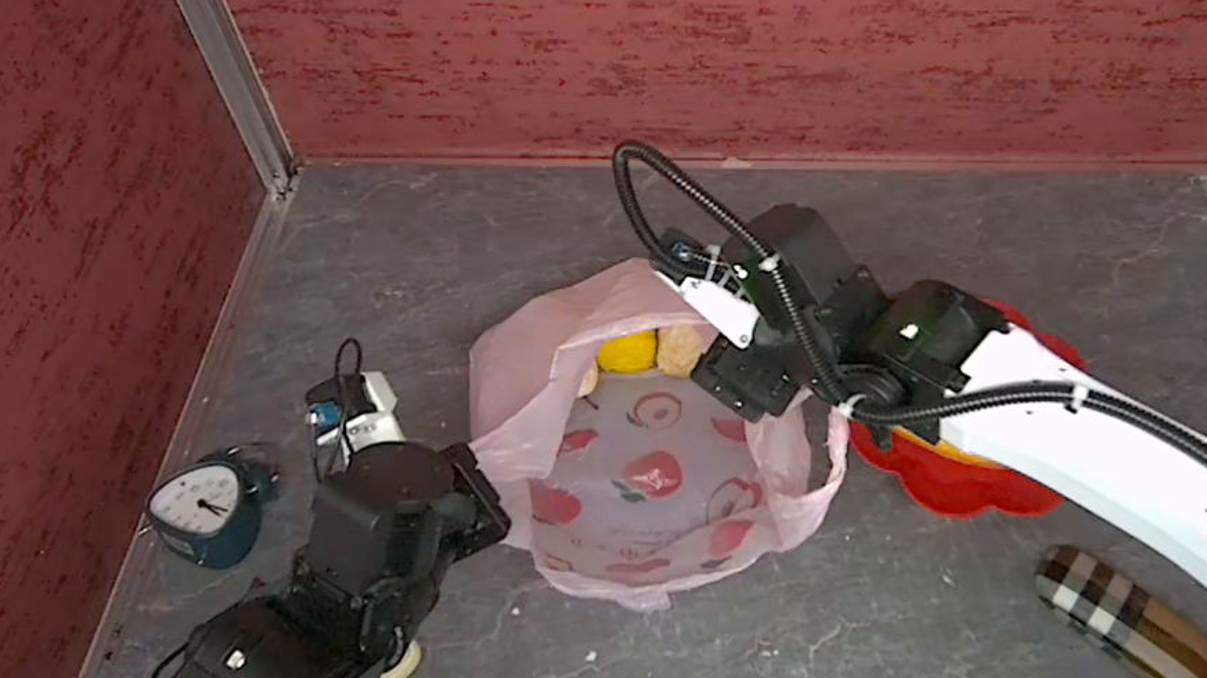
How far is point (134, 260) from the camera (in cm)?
98.2
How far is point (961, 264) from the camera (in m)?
1.150
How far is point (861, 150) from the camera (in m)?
1.261
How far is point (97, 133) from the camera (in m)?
0.919
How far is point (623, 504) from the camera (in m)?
0.954
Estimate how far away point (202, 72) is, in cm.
112.0
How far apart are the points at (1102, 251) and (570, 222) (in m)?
0.623
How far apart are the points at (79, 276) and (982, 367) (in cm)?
79.0
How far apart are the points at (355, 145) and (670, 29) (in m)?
0.444
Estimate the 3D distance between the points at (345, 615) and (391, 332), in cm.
58.2
